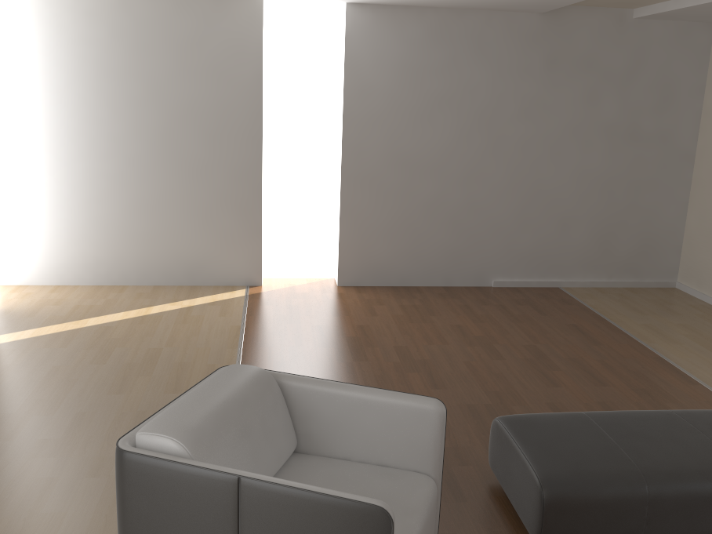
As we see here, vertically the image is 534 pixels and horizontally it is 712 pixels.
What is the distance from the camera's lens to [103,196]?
607 centimetres

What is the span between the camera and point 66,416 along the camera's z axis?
3.75 meters

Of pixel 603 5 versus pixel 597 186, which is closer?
pixel 603 5

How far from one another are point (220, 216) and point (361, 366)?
91.9 inches

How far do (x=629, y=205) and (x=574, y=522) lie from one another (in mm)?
4661

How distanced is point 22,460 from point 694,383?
3960 millimetres

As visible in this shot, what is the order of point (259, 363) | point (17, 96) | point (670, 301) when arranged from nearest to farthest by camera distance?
point (259, 363) → point (17, 96) → point (670, 301)

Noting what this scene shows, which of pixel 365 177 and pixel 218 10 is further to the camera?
pixel 365 177

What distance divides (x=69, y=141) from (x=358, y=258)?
107 inches

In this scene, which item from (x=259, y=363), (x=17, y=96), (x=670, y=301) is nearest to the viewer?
(x=259, y=363)

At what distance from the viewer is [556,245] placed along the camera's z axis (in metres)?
6.67

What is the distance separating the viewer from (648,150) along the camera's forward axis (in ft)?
21.5

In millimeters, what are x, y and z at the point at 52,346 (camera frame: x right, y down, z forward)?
(-2066, 540, 4758)

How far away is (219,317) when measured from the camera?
5.50m

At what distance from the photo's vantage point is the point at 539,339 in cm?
525

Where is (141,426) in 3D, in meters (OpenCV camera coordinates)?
(-0.70, 0.52, 2.27)

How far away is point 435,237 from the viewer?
651 cm

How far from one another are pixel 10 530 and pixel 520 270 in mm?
5007

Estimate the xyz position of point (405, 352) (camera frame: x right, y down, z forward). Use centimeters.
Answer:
(35, 60, 488)

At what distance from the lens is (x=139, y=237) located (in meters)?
6.19

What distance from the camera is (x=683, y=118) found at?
257 inches

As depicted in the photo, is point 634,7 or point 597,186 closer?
point 634,7

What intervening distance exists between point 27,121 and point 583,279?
17.2ft
